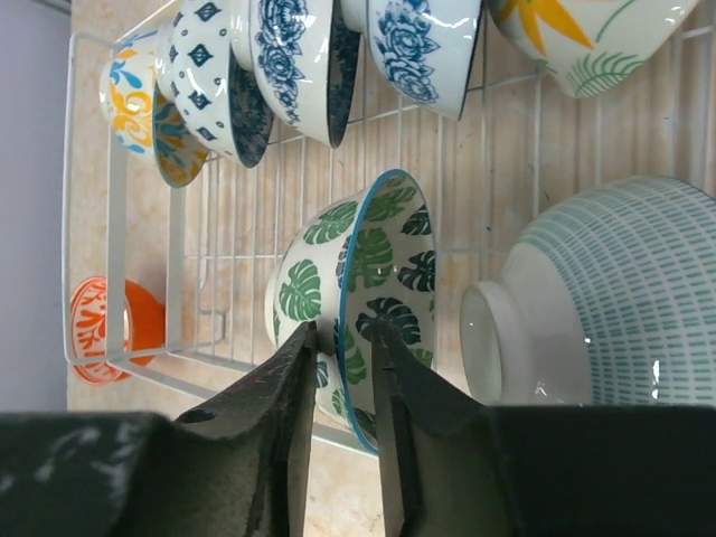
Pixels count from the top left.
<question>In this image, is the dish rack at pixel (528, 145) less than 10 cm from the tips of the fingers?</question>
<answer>Nope.</answer>
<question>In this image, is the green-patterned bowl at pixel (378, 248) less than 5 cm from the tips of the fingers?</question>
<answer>Nope.</answer>
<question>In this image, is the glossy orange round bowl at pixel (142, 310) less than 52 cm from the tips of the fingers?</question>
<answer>Yep.</answer>
